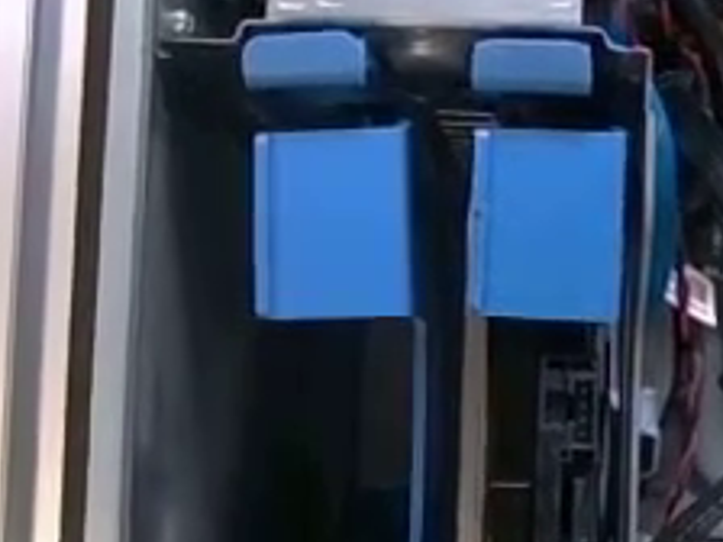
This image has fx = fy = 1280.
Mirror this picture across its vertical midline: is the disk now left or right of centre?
Left.

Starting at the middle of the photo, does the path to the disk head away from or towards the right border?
Towards.

